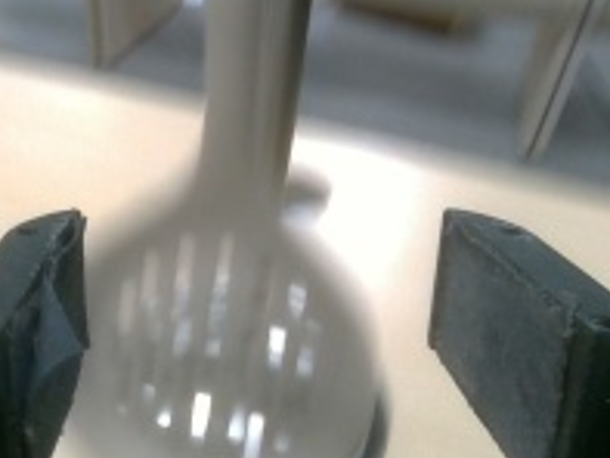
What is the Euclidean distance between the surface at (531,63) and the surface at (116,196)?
1.650 m
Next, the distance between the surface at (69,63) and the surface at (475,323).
2.164 m
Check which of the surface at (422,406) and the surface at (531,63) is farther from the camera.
The surface at (531,63)
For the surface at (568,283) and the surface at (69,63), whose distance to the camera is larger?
The surface at (69,63)
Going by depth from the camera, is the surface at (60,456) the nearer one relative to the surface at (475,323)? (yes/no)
No
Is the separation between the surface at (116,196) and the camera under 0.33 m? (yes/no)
No
